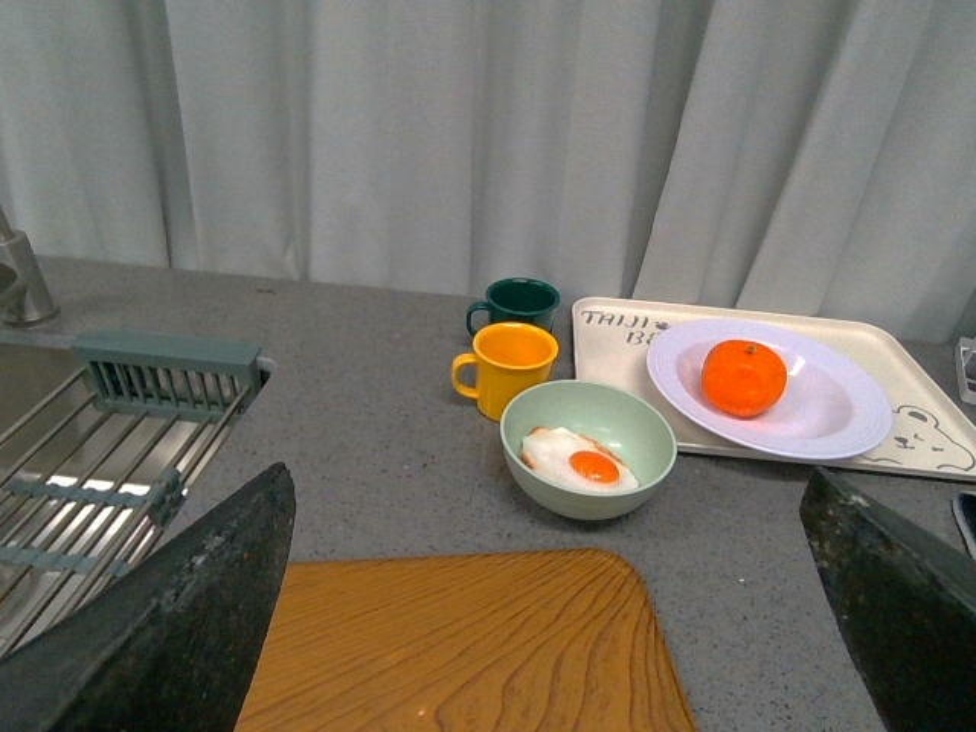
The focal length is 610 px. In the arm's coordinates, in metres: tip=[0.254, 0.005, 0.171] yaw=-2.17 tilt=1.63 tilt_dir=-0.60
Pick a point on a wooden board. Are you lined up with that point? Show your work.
Wooden board: at (529, 639)
Going straight down, the gripper lands: below the picture
Gap right in the picture ≈ 0.023 m
Gap up in the picture ≈ 0.174 m
Picture right, in the arm's axes = (cos(yaw), sin(yaw)) = (cos(-2.17), sin(-2.17)) = (-0.564, -0.826)
Picture up, in the arm's axes = (-sin(yaw), cos(yaw)) = (0.826, -0.564)
Move = gap right × picture right + gap up × picture up = 0.023 × (-0.564, -0.826) + 0.174 × (0.826, -0.564) = (0.131, -0.117) m
Target = tip + move = (0.254, 0.005) + (0.131, -0.117) = (0.385, -0.112) m
Distance to move = √(0.131² + (-0.117)²) = 0.176 m
Lined up (within 0.02 m)? 0.176 ≥ 0.02, so no
